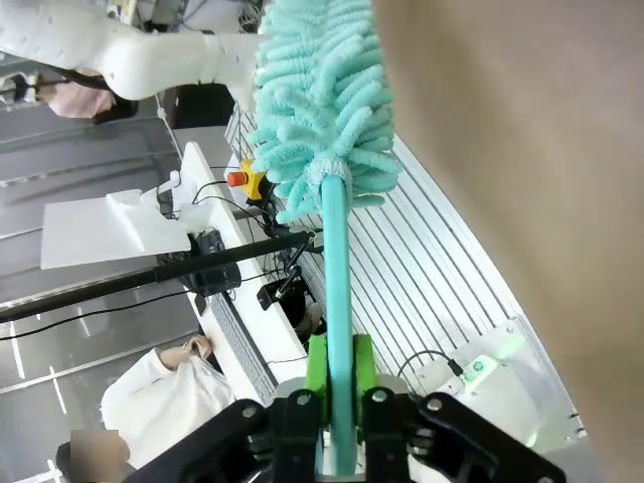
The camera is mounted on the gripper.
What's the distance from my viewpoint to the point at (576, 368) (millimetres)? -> 283 mm.
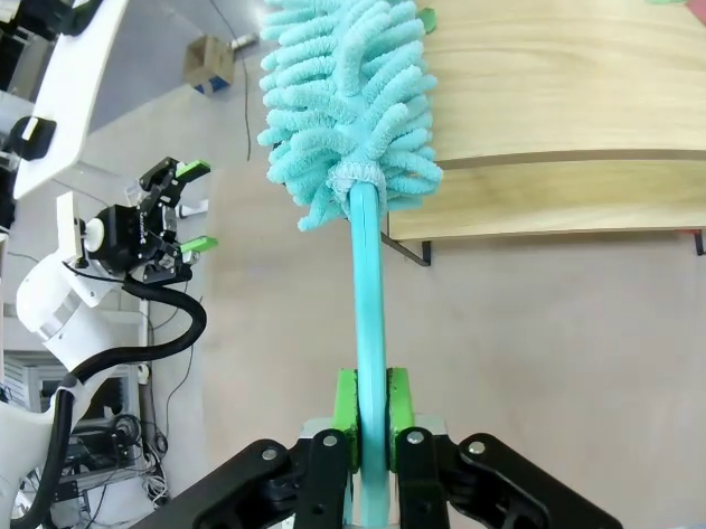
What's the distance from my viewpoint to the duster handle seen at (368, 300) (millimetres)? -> 139 mm.
